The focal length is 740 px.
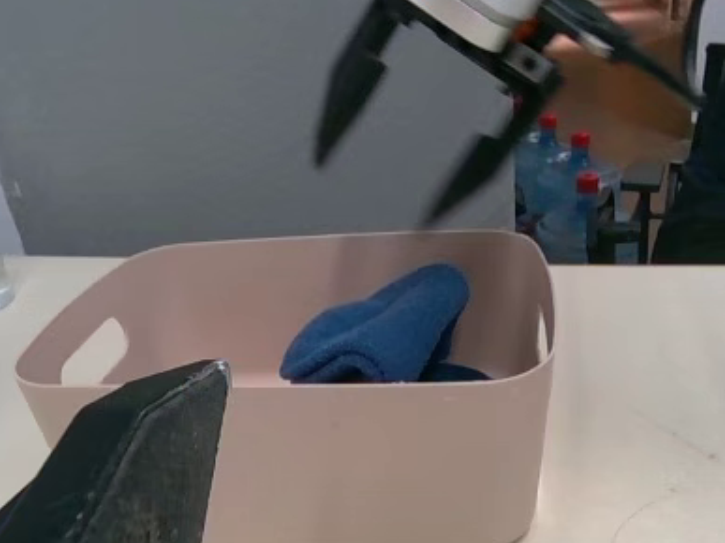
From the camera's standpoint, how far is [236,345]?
475mm

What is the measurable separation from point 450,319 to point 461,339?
0.169 ft

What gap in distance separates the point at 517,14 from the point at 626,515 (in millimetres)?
229

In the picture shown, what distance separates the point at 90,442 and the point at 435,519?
0.264 m

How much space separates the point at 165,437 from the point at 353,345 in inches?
10.80

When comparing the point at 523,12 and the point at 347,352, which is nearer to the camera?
the point at 523,12

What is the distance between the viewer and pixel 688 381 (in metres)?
0.424

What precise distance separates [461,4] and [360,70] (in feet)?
0.275

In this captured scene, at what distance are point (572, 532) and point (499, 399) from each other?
0.291 feet

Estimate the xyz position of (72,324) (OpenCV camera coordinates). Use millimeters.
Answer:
(-145, 27, 383)

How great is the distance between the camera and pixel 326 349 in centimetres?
35.8

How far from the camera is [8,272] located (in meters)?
0.737

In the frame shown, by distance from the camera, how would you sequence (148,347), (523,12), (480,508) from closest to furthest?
(523,12)
(480,508)
(148,347)

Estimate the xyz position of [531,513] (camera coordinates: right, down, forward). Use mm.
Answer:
(75, 108, 325)

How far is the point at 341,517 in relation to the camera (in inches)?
12.62

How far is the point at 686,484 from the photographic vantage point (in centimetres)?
34.2

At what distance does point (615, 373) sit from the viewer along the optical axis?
439 millimetres

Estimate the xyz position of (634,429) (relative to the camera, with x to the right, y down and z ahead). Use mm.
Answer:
(146, 85, 388)

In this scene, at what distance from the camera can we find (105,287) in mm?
422

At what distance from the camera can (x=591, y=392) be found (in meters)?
0.425

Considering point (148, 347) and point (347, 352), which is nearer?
point (347, 352)

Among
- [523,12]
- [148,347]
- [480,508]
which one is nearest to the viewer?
[523,12]
